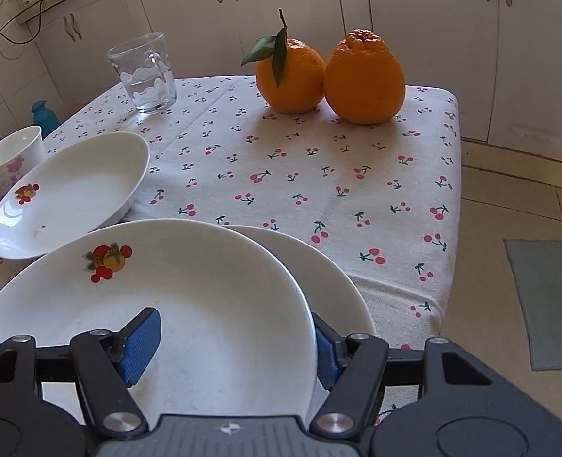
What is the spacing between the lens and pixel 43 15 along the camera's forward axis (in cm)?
125.2

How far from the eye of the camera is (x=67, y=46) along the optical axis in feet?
4.51

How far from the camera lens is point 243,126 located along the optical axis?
37.6cm

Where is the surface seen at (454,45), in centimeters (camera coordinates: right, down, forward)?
(51.2, -51.3, 85.0)

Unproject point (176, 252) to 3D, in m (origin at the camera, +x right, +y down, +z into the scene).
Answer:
(-0.050, 0.011, 0.168)

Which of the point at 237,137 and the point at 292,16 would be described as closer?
the point at 237,137

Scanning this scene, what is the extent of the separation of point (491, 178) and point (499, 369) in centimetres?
64.8

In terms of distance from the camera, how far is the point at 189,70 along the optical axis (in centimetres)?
128.2

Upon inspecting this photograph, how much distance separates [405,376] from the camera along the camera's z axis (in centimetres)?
8.7

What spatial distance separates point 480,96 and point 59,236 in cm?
110.7

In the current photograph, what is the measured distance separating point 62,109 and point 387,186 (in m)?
2.02

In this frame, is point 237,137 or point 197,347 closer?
point 197,347

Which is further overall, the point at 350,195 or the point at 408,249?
the point at 350,195

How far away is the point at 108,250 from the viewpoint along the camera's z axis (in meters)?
0.17

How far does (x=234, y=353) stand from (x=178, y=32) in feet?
4.38

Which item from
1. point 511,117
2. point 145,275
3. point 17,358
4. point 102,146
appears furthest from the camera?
point 511,117

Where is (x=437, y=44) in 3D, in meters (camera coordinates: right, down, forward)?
(0.466, -0.518, 0.872)

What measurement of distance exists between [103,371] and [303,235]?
192mm

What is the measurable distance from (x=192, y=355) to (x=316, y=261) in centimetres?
7.2

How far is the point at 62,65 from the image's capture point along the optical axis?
148.0 centimetres

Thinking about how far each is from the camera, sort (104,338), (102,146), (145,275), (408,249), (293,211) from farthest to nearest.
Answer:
(102,146)
(293,211)
(408,249)
(145,275)
(104,338)

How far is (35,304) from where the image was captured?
154mm

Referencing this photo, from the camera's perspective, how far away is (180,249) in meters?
0.17
